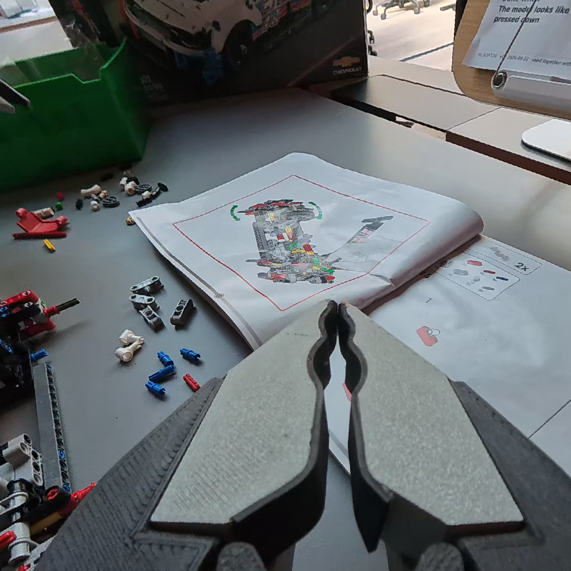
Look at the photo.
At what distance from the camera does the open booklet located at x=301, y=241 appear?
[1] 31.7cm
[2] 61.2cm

[1]

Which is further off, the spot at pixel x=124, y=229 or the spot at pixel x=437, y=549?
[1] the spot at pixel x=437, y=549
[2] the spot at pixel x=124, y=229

[2]

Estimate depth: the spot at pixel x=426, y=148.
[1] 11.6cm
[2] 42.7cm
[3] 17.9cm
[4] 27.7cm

[2]

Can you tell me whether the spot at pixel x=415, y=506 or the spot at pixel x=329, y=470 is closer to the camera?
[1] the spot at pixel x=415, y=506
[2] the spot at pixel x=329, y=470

[1]

